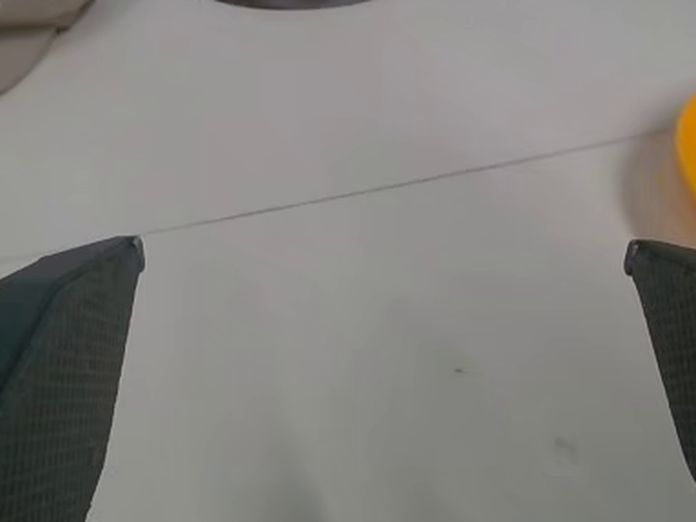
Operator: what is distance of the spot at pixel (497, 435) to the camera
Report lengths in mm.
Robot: 186 mm.
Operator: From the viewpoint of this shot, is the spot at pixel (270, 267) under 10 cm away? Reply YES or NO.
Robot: NO.
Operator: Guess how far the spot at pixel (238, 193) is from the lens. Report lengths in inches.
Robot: 11 in.
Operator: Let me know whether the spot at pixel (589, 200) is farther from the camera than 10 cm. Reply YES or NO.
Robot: YES.
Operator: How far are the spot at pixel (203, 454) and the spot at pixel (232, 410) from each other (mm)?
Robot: 15 mm.
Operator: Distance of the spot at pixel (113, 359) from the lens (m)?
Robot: 0.09 m.
